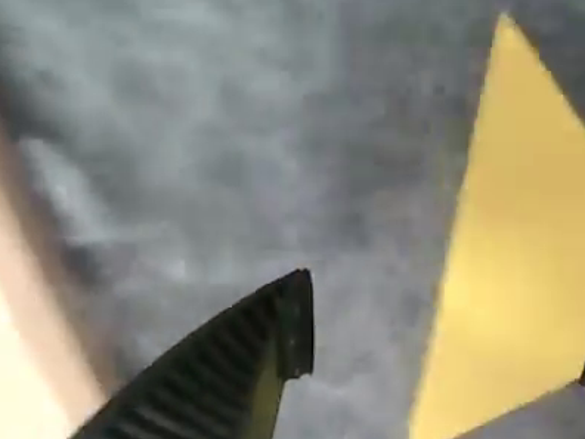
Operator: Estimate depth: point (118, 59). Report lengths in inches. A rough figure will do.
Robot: 5 in
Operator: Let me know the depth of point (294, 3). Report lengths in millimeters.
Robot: 119 mm
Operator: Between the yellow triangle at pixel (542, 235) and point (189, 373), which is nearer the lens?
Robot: Point (189, 373)
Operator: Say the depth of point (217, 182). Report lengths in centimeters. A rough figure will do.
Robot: 14 cm
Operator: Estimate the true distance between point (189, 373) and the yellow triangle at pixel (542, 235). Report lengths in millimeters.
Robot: 72 mm
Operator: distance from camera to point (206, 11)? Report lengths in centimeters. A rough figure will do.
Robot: 12 cm
